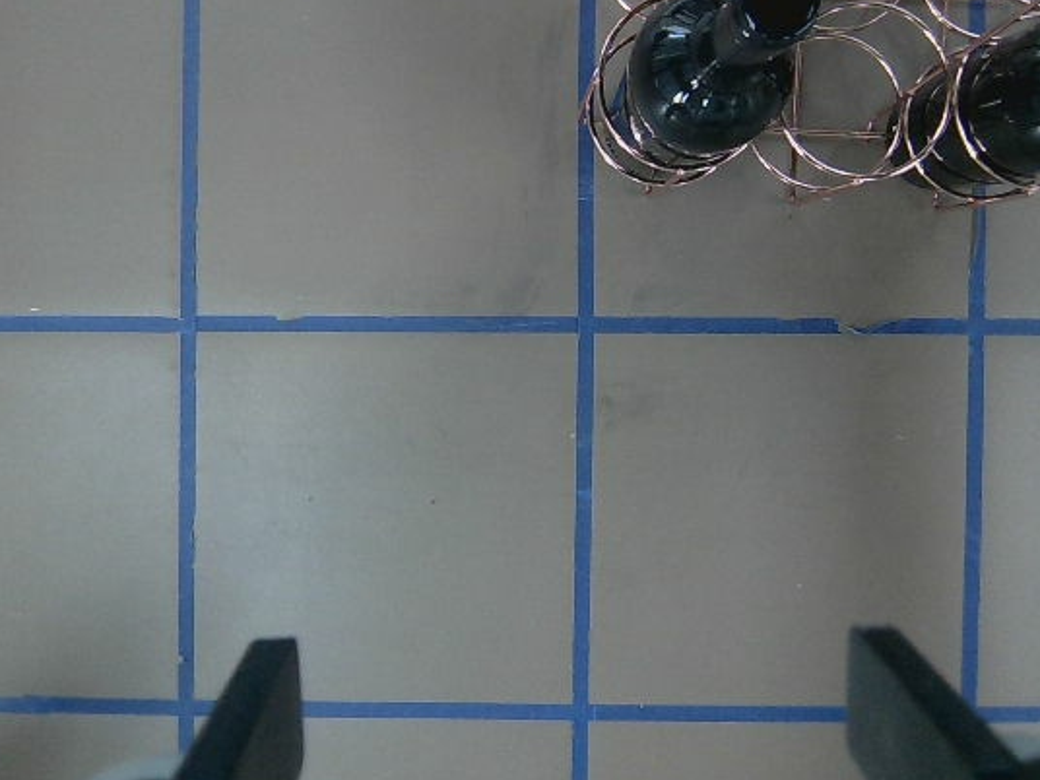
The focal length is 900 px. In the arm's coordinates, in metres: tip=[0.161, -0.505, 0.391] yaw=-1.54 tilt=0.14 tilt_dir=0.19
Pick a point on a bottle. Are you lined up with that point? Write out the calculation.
Bottle: pixel (711, 68)
Going straight down, the gripper lands at: (538, 440)
Gap right in the picture ≈ 0.068 m
Gap up in the picture ≈ 0.165 m
Picture right, in the arm's axes = (cos(yaw), sin(yaw)) = (cos(-1.54), sin(-1.54)) = (0.031, -1.000)
Picture up, in the arm's axes = (-sin(yaw), cos(yaw)) = (1.000, 0.031)
Move = gap right × picture right + gap up × picture up = 0.068 × (0.031, -1.000) + 0.165 × (1.000, 0.031) = (0.167, -0.063) m
Target = tip + move = (0.161, -0.505) + (0.167, -0.063) = (0.328, -0.568) m
Distance to move = √(0.167² + (-0.063)²) = 0.178 m
Lined up (within 0.02 m)? 0.178 ≥ 0.02, so no
